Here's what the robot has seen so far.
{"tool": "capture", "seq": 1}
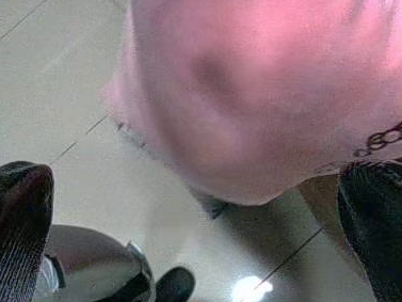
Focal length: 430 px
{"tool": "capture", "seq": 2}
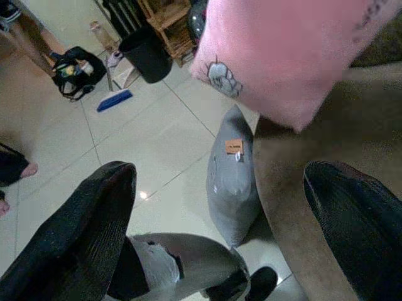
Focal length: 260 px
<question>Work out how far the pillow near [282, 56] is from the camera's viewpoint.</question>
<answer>Roughly 0.382 meters from the viewpoint.</answer>
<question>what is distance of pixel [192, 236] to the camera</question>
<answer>Roughly 0.401 meters.</answer>
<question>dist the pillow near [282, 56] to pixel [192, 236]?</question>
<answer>The distance is about 0.311 meters.</answer>
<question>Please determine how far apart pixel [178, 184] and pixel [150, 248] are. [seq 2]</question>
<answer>Looks like 0.808 meters.</answer>
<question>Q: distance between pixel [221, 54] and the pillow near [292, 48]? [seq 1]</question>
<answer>It comes to 0.046 meters.</answer>
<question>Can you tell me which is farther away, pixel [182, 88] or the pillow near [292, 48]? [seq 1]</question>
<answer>The farther one is pixel [182, 88].</answer>
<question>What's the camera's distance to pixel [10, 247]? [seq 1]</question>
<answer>It's 0.073 meters away.</answer>
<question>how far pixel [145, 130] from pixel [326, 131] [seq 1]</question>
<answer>The distance is about 0.183 meters.</answer>
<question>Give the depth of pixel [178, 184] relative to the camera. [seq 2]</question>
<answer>Depth: 1.109 meters.</answer>
